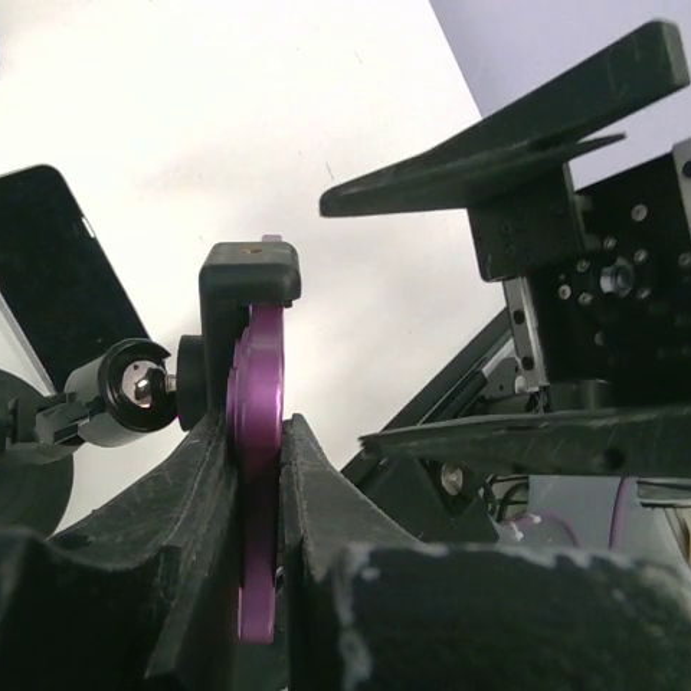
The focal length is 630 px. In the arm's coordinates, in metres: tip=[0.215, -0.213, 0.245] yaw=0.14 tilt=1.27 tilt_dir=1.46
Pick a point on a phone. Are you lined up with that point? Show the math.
Phone: at (20, 226)
Where the gripper would land if it went straight down: (2, 481)
Gap right in the picture ≈ -0.010 m, after correcting for the viewing angle (in raw pixels, the point is right of the landing spot)
Gap up in the picture ≈ 0.143 m
Picture right, in the arm's axes = (cos(yaw), sin(yaw)) = (cos(0.14), sin(0.14)) = (0.990, 0.140)
Picture up, in the arm's axes = (-sin(yaw), cos(yaw)) = (-0.140, 0.990)
Move = gap right × picture right + gap up × picture up = -0.010 × (0.990, 0.140) + 0.143 × (-0.140, 0.990) = (-0.030, 0.140) m
Goal = tip + move = (0.215, -0.213) + (-0.030, 0.140) = (0.185, -0.073) m
Distance to move = √((-0.030)² + 0.140²) = 0.143 m
Lined up (within 0.02 m)? 0.143 ≥ 0.02, so no
